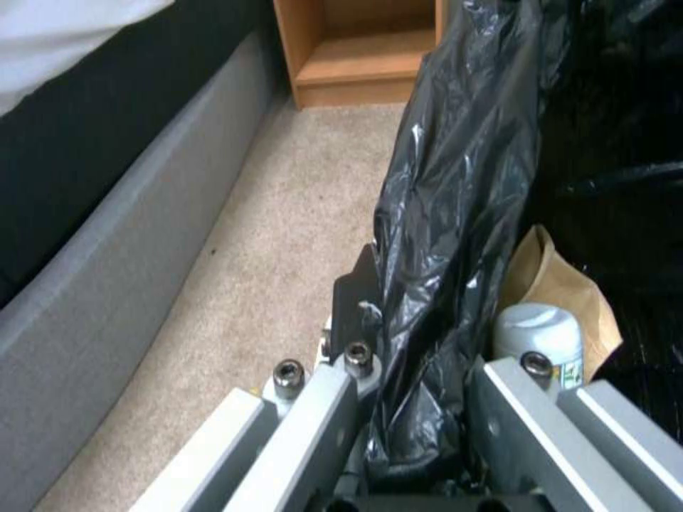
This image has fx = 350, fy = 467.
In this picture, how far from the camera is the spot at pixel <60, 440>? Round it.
About 19 inches.

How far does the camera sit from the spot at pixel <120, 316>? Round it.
Depth: 21 inches.

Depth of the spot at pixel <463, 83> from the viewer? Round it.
Estimated at 4 inches.

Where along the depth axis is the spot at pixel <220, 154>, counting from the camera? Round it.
Close to 30 inches.

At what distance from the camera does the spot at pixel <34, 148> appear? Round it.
Maybe 16 inches.

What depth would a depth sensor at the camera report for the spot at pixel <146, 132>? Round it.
Looks like 22 inches.

